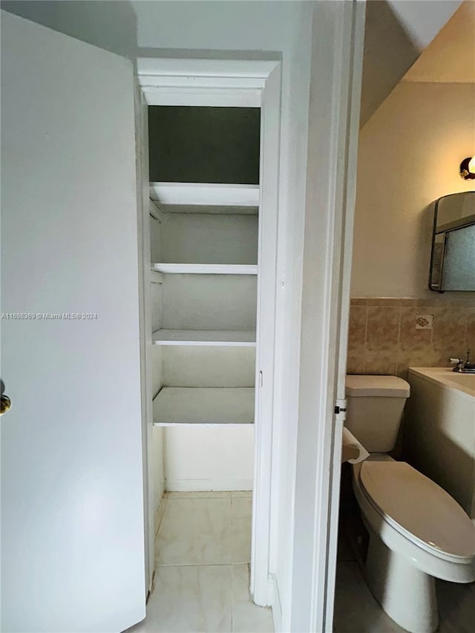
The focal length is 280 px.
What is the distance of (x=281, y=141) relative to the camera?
1.00 meters

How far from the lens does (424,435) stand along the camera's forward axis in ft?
5.30

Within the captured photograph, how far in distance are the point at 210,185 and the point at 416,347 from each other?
4.90ft

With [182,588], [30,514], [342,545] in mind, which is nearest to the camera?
[30,514]

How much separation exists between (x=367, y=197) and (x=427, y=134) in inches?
19.2

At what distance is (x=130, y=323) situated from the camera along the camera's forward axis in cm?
97

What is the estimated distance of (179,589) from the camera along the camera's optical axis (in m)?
1.26

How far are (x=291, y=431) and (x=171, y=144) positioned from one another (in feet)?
5.20

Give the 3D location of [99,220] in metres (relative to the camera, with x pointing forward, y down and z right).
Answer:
(0.92, -0.31, -0.45)

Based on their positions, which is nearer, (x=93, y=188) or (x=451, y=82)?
(x=93, y=188)

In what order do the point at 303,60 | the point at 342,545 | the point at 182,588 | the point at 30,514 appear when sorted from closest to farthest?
1. the point at 303,60
2. the point at 30,514
3. the point at 182,588
4. the point at 342,545

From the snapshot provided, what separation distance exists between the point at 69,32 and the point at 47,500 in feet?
5.26

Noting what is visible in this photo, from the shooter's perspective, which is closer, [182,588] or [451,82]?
[182,588]

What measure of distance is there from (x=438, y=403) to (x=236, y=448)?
1209 mm

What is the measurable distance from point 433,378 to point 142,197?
5.62 feet

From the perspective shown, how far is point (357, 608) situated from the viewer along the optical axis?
3.93ft

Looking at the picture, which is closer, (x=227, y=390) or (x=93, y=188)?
(x=93, y=188)

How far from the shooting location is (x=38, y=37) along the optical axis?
2.72 ft

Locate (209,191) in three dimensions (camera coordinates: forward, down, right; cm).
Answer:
(122, -54, -12)

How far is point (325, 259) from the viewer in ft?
2.48

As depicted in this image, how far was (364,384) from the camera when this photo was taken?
1.56 metres

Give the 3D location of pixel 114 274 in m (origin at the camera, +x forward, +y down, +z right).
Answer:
(0.94, -0.14, -0.41)

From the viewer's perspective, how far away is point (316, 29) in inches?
28.6
